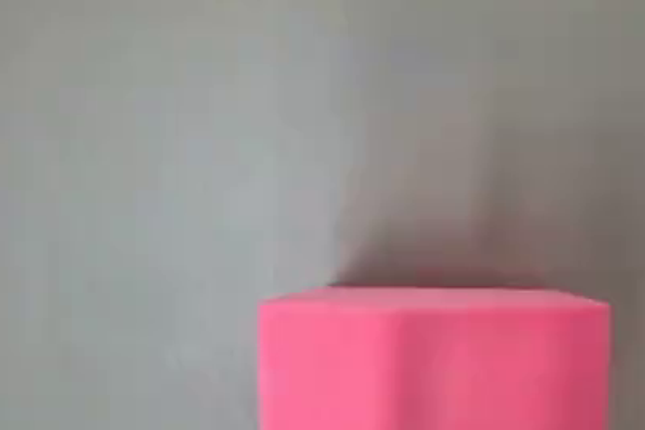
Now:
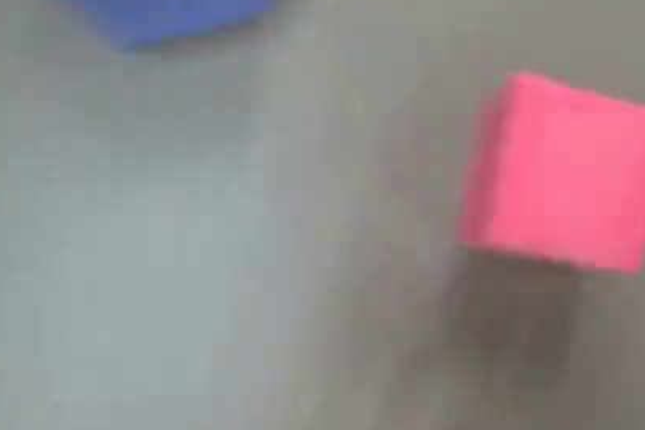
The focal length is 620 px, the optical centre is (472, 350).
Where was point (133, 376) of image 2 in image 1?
[9, 123]
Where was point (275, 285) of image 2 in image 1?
out of view
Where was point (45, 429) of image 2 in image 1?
out of view
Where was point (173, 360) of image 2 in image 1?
[58, 75]
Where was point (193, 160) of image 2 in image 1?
out of view
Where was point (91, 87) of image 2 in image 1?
out of view
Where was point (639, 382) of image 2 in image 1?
out of view
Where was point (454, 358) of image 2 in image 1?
out of view
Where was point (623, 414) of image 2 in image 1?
out of view
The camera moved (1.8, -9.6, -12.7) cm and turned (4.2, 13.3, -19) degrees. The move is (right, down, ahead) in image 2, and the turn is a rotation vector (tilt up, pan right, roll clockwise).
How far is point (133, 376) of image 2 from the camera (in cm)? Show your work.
Match in image 1: (9, 123)
Lens distortion: small
Corrected for the turn = (9, 123) rotated by (-4.2, -13.3, 19) degrees = (-117, -57)
Parallax in y = -57 − 376 = -433 px
Pixels from centre = -57 − 350 = -407 px
Depth = (focal length × move down − pixels from centre × move ahead) ÷ parallax = (620 × (-9.6) − (-407) × (-12.7)) ÷ (-433) = (-5952 − 5168.9) ÷ (-433) = -11120.9 ÷ (-433) = 25.7 cm
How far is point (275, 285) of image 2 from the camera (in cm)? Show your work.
Match in image 1: out of view, so can't triangulate
Depth by eye ≈ 26.3 cm
